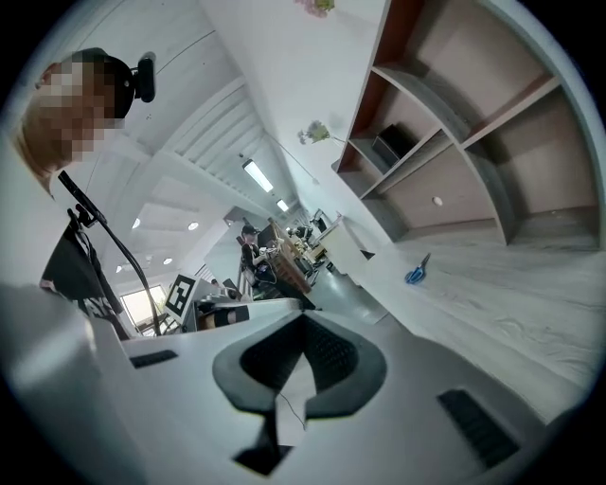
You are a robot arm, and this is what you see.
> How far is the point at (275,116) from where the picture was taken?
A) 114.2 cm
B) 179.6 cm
A) 114.2 cm
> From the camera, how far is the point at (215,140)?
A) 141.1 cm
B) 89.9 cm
A) 141.1 cm
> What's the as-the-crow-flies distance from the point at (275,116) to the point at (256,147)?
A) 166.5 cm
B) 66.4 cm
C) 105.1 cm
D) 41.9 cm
C) 105.1 cm
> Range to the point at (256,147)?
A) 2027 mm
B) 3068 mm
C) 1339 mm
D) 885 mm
A) 2027 mm
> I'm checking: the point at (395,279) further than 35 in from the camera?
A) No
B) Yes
A) No
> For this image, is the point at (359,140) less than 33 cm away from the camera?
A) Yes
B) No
B) No
